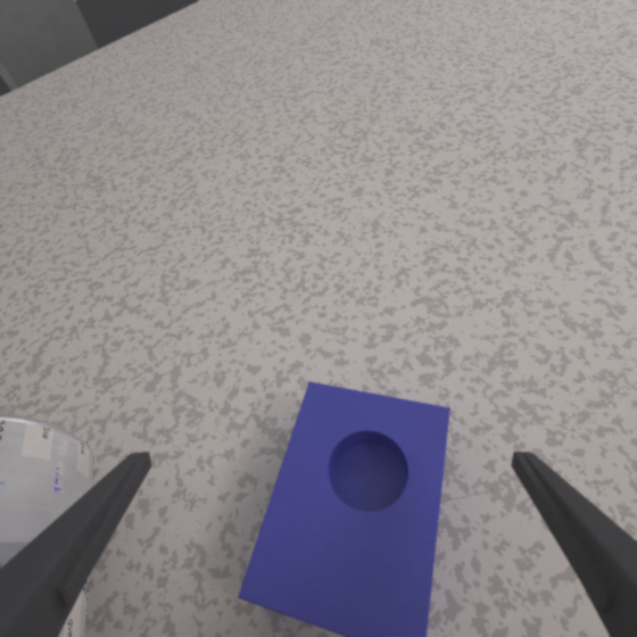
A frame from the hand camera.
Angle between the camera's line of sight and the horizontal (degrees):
51 deg
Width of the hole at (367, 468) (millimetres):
26 millimetres
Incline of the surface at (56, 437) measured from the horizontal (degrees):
74 deg
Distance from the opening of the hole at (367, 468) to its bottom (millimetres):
12 millimetres
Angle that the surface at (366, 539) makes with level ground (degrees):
0 deg
